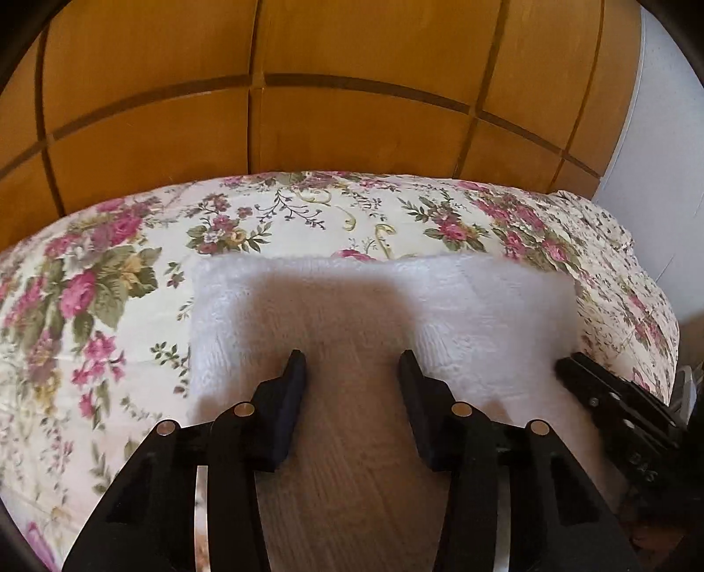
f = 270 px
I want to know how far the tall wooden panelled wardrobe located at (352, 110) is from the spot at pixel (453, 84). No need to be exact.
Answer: 19 cm
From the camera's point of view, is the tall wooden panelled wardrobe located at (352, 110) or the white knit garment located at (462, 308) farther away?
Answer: the tall wooden panelled wardrobe
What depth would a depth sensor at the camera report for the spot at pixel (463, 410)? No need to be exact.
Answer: 7 cm
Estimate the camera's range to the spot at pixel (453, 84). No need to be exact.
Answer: 34 cm
